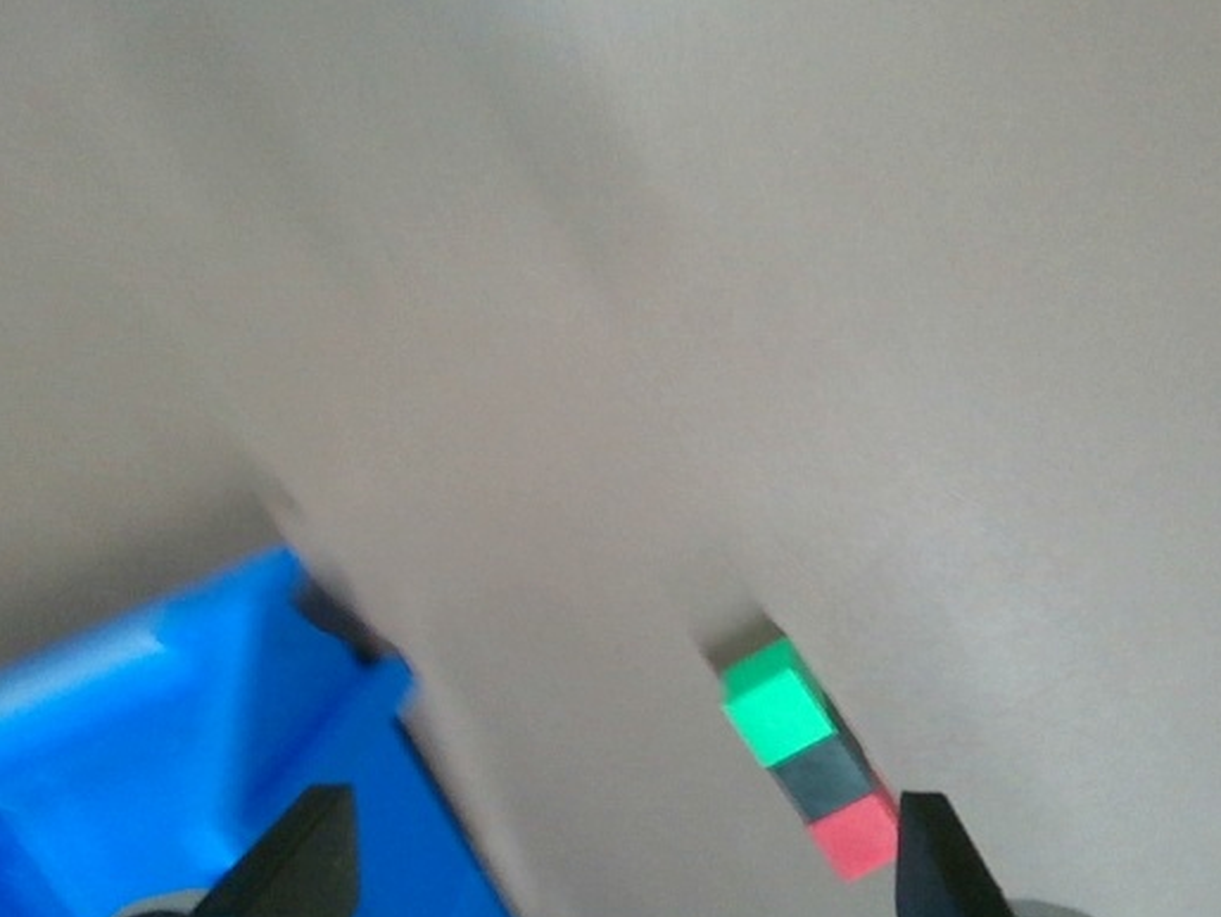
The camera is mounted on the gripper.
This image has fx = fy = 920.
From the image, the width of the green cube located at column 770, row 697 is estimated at 4 cm.
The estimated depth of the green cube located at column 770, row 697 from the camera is 38 cm.
